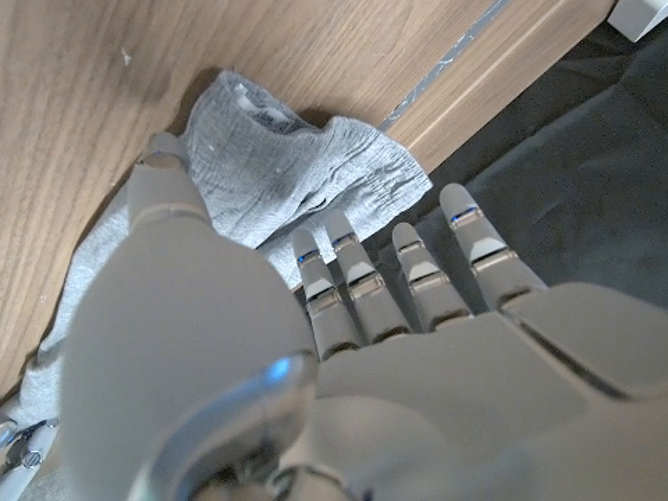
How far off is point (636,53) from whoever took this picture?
About 422 millimeters from the camera.

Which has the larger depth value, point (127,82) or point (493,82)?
Probably point (493,82).

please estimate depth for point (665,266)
I'd say 409 millimeters.

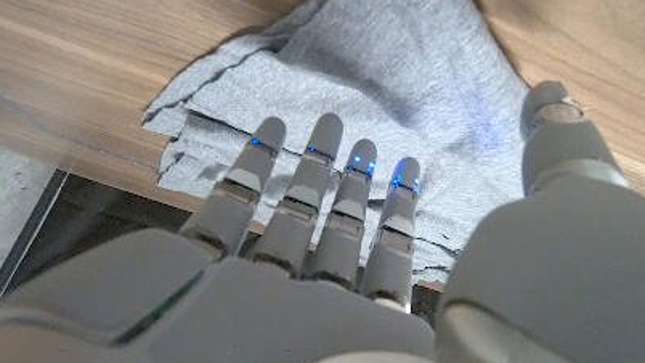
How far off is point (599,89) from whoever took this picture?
About 161 millimeters from the camera.

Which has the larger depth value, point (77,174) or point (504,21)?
Probably point (77,174).

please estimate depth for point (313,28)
I'd say 184 millimeters.

